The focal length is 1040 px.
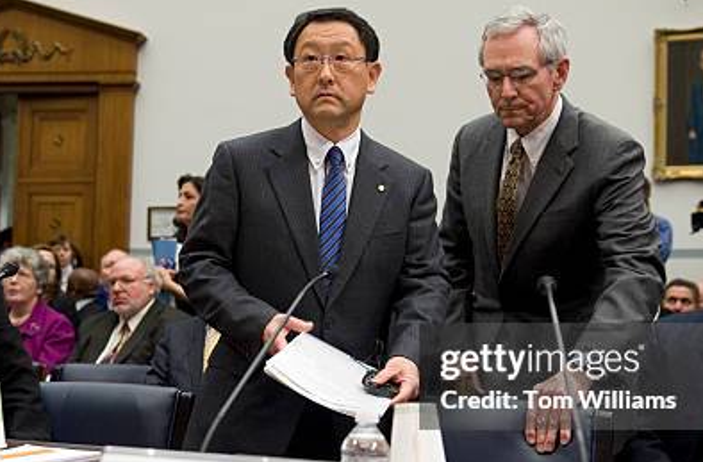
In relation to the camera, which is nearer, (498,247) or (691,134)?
(498,247)

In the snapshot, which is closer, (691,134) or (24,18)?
(691,134)

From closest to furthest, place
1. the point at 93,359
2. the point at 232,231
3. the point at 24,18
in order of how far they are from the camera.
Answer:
the point at 232,231, the point at 93,359, the point at 24,18

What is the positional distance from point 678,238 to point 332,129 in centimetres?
521

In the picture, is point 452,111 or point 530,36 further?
point 452,111

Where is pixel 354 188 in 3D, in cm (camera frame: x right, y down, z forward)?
(1, -9, 229)

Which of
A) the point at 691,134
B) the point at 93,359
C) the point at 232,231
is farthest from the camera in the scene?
the point at 691,134

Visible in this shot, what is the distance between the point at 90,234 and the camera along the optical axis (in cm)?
827

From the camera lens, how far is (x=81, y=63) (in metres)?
8.21

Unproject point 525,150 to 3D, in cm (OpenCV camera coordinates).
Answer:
(41, -19, 249)

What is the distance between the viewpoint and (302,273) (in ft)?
7.26

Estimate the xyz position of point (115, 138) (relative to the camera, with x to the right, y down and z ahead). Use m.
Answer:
(-1.85, -0.73, 8.14)

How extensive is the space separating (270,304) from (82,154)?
653 cm

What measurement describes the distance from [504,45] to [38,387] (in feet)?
4.37

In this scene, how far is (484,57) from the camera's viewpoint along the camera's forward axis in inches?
92.7

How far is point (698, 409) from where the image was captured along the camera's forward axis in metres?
2.70

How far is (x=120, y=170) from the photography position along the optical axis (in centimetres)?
814

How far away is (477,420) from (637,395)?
21.1 inches

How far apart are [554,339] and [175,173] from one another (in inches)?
238

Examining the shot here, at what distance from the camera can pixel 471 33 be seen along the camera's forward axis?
7.56 metres

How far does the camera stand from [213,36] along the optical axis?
801 centimetres

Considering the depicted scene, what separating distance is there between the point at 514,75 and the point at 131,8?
635 centimetres

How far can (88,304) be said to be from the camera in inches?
250
